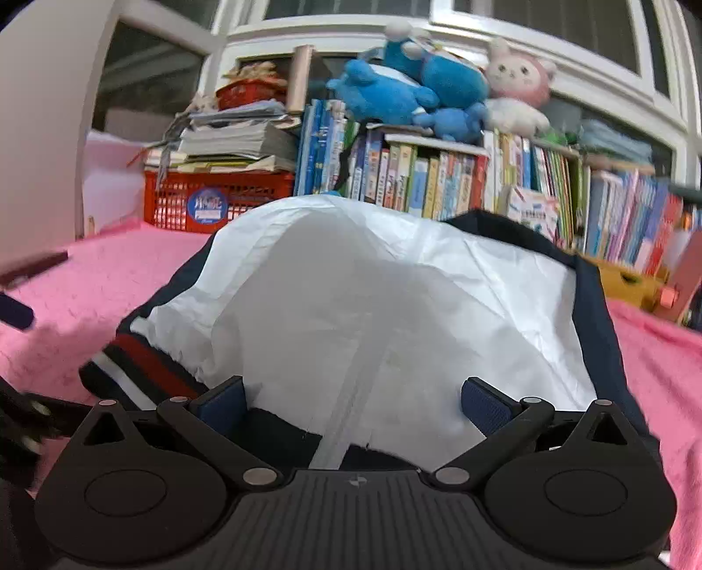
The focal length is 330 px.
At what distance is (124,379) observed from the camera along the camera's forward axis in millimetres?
141

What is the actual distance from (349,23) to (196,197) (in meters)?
0.589

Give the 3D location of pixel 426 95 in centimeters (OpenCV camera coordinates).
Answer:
(13.3, -40.1, 53.7)

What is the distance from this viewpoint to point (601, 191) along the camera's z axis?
0.513 m

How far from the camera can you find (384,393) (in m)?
0.144

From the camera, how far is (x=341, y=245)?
268mm

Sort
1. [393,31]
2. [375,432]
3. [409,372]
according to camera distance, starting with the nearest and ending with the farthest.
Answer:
[375,432]
[409,372]
[393,31]

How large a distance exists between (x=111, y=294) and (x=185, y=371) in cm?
19.8

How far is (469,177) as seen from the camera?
0.570m

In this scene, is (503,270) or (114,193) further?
(114,193)

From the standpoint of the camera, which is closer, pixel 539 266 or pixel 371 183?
pixel 539 266

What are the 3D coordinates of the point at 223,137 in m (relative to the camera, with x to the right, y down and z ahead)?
(-0.243, -0.299, 0.506)

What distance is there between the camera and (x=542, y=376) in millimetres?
169

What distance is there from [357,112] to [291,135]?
0.135m

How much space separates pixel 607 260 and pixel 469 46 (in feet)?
1.970

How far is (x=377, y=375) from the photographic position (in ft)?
0.493

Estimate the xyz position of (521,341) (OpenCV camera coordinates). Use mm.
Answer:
(112, 27, 206)

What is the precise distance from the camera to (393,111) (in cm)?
54.6

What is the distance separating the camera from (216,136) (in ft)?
1.673

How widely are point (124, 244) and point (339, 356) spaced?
0.526 meters

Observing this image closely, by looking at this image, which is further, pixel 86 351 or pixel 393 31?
pixel 393 31

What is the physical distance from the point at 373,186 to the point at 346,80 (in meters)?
0.223

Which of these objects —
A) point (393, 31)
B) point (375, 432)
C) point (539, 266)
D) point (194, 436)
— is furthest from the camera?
point (393, 31)
